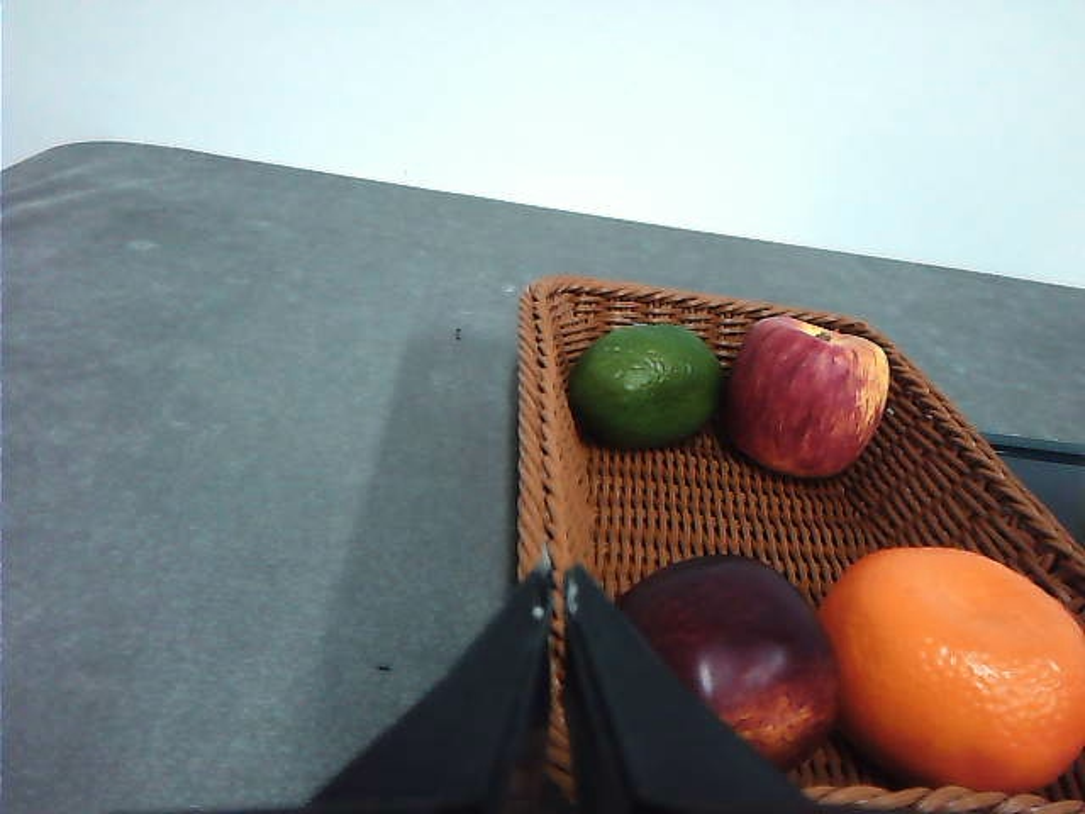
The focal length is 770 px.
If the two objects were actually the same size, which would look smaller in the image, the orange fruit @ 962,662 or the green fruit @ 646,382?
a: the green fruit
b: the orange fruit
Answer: a
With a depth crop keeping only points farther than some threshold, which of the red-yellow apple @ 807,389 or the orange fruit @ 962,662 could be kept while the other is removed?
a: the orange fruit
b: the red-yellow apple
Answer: b
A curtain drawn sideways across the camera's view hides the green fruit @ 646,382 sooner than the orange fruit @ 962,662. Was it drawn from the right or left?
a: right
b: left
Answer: b
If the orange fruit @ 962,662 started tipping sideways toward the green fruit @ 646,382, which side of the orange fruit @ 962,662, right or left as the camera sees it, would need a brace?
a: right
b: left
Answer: b
